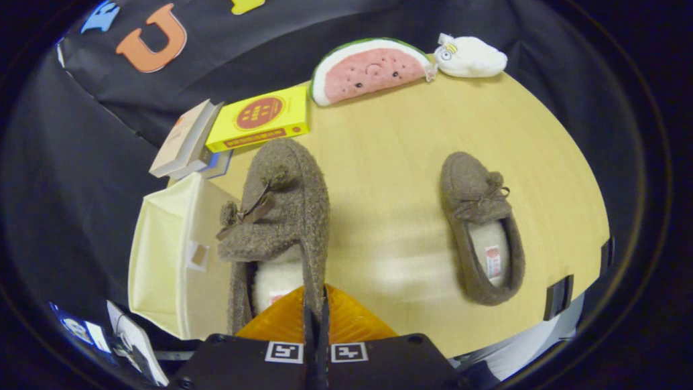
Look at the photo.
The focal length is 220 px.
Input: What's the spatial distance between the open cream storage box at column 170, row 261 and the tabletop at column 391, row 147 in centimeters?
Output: 51.1 centimetres.
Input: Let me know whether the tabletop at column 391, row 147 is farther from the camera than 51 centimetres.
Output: Nope.
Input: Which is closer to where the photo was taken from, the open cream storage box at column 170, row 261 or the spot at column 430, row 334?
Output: The spot at column 430, row 334.
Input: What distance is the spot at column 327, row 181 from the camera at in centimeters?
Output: 38.9 centimetres.
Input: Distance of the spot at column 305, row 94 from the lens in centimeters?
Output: 49.1 centimetres.
